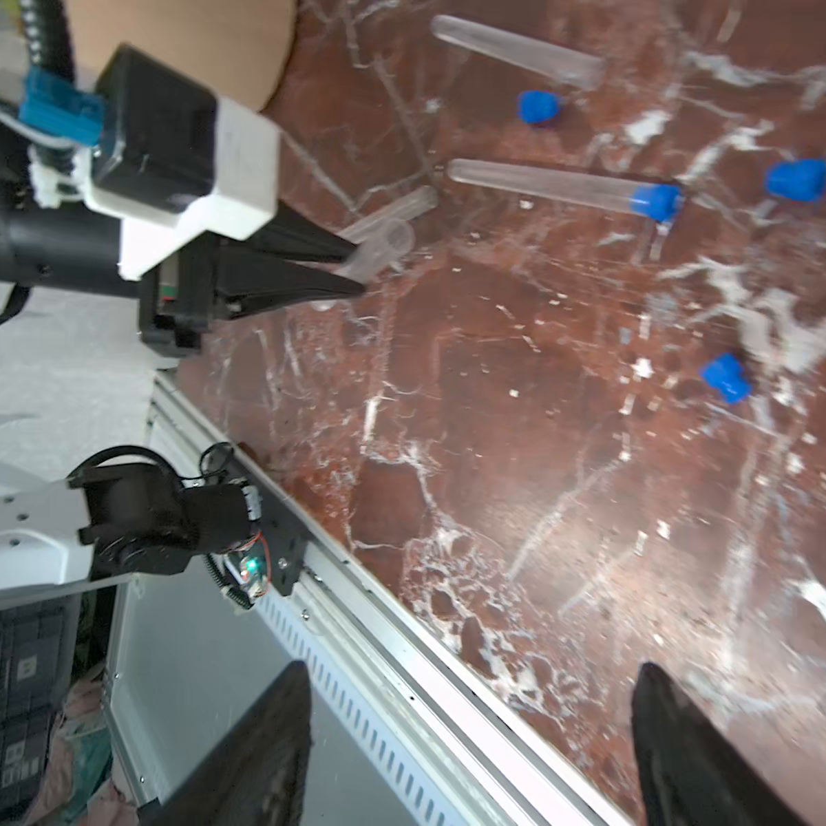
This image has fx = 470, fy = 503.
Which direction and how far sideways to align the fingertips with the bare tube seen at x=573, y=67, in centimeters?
Right: 6.1 centimeters.
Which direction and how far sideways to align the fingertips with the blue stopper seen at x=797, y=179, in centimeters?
Right: 14.2 centimeters.
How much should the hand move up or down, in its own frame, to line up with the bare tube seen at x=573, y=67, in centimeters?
Up: 13.9 centimeters.
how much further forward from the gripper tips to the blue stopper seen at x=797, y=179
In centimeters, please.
16.3 centimeters.
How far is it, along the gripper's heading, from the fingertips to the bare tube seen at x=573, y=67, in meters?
0.277 meters.
